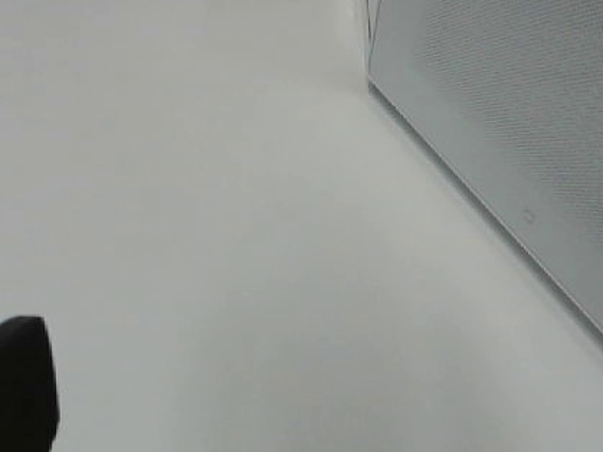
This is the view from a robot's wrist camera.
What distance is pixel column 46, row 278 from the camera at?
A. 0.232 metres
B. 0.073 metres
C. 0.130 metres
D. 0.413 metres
D. 0.413 metres
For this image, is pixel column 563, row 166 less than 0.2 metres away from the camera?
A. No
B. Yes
A. No
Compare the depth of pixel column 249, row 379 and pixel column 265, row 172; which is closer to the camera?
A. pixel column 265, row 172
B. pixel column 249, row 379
B. pixel column 249, row 379
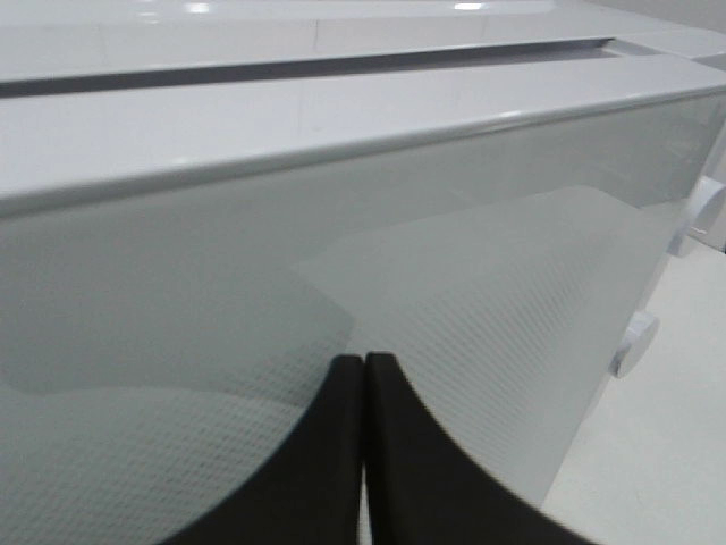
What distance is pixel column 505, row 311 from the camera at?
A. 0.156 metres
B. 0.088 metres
A. 0.156 metres
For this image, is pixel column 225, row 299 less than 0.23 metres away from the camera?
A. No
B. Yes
B. Yes
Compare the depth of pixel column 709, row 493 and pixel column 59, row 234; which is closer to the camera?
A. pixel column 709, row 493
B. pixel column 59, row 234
B. pixel column 59, row 234
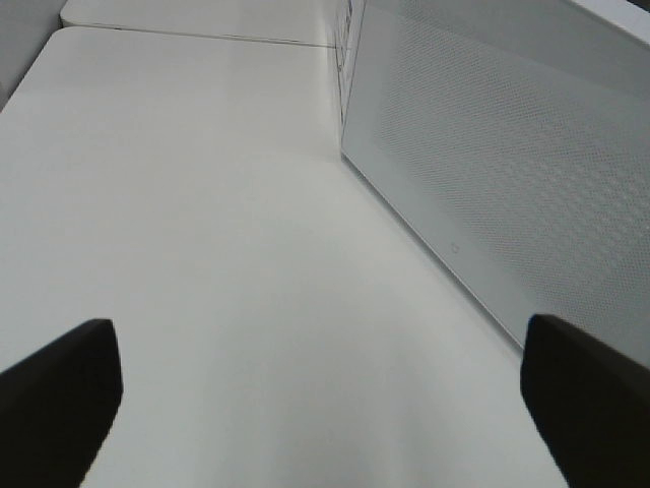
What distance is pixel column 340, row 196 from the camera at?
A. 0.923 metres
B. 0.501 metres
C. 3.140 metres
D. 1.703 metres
B. 0.501 metres
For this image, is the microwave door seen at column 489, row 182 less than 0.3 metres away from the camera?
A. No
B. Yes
A. No
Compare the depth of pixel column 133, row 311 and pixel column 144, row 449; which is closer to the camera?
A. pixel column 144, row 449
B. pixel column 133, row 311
A. pixel column 144, row 449
